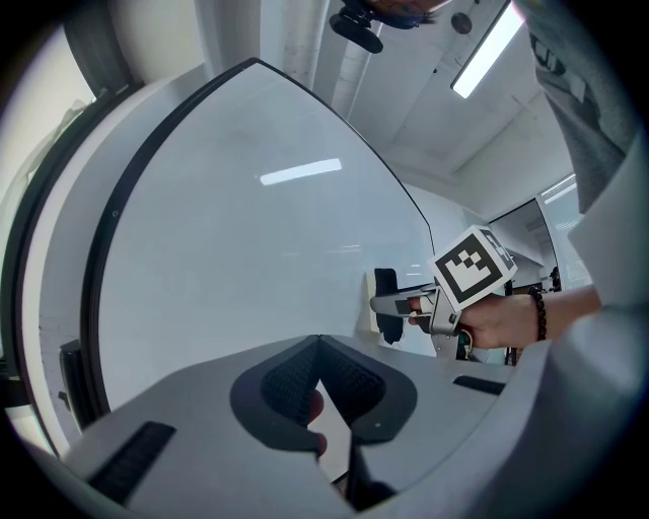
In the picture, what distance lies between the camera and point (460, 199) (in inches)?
75.56

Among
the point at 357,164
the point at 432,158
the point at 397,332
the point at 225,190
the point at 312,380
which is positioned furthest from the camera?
the point at 432,158

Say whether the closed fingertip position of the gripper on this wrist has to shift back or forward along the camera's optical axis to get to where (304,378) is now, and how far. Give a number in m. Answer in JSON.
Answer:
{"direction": "back", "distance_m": 0.029}

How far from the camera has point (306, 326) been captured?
0.173 metres

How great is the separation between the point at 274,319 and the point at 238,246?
8.2 cm

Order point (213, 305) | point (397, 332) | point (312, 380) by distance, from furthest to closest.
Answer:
1. point (397, 332)
2. point (213, 305)
3. point (312, 380)

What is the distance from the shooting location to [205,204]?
0.119 metres

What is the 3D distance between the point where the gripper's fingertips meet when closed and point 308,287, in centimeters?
8.2

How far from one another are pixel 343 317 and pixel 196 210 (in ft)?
0.729

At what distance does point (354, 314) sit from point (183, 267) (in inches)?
9.01

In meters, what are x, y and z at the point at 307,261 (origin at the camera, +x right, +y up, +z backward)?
(-0.021, -0.002, -0.191)

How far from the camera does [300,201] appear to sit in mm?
200

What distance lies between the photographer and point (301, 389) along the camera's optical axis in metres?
0.076

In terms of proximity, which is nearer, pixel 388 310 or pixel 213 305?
pixel 213 305

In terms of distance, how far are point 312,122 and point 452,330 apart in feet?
1.385

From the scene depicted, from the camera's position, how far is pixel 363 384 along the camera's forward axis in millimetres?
62

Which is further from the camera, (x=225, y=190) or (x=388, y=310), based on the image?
(x=388, y=310)

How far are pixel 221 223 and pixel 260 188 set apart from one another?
0.209 ft

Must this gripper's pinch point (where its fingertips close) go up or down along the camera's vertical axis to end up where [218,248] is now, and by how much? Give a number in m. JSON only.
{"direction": "up", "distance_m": 0.063}

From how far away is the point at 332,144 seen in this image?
0.286 meters

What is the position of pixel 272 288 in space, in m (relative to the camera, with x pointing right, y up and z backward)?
(-0.054, -0.030, -0.153)

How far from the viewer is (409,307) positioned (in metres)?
0.179

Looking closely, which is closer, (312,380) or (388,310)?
(312,380)

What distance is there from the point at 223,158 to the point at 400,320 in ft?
1.129

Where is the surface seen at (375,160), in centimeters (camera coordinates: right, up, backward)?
(17.5, 33.8, -45.4)

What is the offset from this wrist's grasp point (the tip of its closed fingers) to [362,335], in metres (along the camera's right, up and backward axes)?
(0.057, -0.075, -0.131)

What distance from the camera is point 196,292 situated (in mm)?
105
